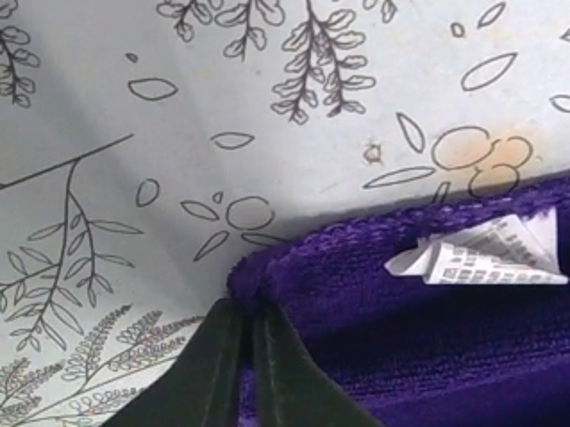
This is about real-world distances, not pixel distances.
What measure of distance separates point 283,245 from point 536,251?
45mm

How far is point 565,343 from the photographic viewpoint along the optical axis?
0.144 m

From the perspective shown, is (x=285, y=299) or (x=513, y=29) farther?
(x=285, y=299)

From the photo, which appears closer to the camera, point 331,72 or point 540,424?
point 331,72

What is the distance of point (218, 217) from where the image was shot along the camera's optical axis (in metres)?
0.133

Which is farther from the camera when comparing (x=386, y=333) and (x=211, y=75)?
(x=386, y=333)

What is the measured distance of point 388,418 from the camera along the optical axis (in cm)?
16.3

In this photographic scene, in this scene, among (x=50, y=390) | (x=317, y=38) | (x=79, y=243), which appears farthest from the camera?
(x=50, y=390)

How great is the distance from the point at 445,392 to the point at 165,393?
0.268ft

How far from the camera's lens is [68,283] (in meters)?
0.142

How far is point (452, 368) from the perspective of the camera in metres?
0.148

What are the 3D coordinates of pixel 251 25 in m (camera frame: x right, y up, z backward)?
(-0.005, 0.026, -0.108)

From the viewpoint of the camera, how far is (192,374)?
10.1 centimetres

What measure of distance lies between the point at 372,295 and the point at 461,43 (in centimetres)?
5.3

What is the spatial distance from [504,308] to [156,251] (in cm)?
6.6

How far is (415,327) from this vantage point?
149 mm

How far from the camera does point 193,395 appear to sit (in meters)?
0.092

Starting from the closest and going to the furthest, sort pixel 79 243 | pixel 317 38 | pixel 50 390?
pixel 317 38, pixel 79 243, pixel 50 390

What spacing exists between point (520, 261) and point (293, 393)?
2.43 inches

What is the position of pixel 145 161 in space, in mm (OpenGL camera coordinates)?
(-23, 8, -124)

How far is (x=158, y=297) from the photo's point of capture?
0.479 feet

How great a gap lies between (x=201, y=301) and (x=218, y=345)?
0.035m

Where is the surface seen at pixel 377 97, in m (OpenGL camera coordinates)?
(0.014, 0.018, -0.117)
